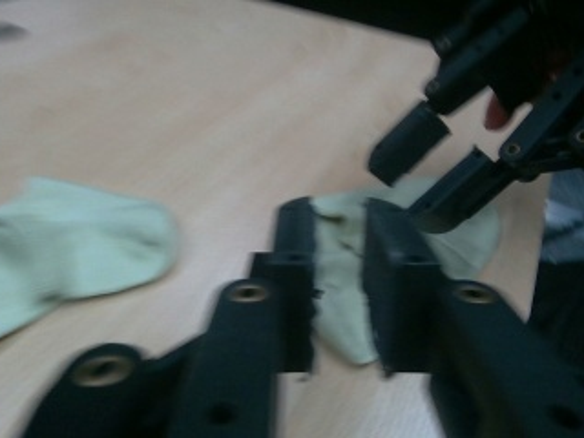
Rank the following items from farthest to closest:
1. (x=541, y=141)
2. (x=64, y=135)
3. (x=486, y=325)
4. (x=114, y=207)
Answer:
(x=64, y=135), (x=114, y=207), (x=541, y=141), (x=486, y=325)

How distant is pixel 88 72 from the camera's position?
37.0 centimetres

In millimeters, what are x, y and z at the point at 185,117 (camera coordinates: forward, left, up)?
(317, 85, 81)

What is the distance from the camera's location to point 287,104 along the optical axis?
0.34 m

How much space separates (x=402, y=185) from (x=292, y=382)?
14.8 centimetres

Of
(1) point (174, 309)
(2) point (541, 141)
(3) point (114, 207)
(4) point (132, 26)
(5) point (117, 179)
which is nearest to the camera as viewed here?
(2) point (541, 141)

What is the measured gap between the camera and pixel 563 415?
48mm

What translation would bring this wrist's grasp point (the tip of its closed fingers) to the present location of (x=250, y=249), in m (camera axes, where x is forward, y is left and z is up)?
(0.107, 0.035, -0.009)

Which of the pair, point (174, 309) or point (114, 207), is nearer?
point (174, 309)

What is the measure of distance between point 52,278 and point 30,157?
0.390ft

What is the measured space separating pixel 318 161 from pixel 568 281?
7.06 inches

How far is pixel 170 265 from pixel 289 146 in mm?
131

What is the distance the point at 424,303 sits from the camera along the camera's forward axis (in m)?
0.08

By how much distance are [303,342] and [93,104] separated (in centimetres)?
31.9

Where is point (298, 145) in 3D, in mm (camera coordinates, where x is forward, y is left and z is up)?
(296, -5, 55)

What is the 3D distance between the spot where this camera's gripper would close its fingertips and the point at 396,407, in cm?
9.1

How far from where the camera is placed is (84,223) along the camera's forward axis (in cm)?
21.7

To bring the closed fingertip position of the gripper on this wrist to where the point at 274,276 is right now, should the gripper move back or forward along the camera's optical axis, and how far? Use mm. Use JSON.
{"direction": "back", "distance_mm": 35}

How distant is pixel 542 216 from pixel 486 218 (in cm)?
3.9

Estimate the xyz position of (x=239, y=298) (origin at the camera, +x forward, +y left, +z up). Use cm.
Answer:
(7.2, 0.9, -1.4)

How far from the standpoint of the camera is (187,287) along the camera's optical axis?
0.20 meters

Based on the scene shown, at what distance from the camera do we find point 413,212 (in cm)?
16.6

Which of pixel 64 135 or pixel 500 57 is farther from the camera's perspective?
pixel 64 135

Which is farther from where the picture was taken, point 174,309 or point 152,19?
point 152,19

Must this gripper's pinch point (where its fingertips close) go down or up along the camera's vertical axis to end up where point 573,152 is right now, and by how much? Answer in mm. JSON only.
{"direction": "up", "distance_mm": 31}

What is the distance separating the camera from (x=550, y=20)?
16.1cm

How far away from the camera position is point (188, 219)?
0.23 m
